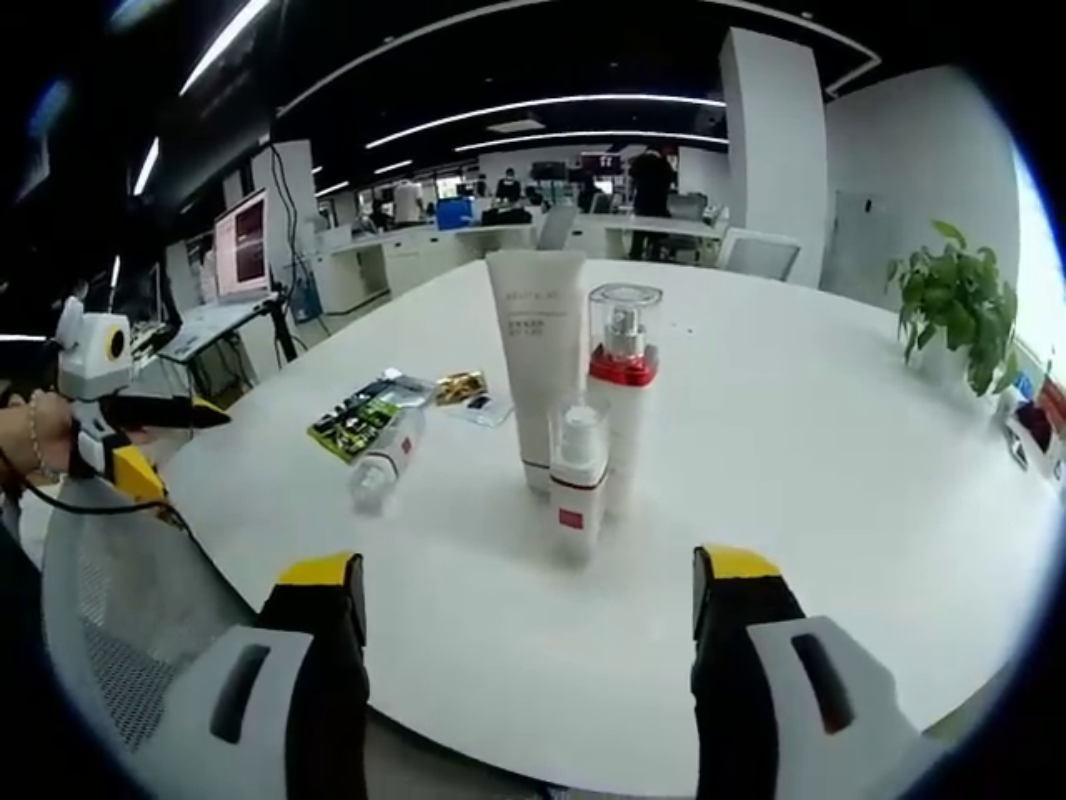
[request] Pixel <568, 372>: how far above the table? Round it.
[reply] ~4 in.
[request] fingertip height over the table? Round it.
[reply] ~4 in.
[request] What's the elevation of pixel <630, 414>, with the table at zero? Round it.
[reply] ~4 in.
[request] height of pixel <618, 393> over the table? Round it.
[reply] ~4 in.
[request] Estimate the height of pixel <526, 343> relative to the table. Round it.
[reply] ~5 in.
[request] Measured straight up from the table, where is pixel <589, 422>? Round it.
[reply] ~5 in.
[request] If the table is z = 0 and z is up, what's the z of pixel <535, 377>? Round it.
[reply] ~4 in.
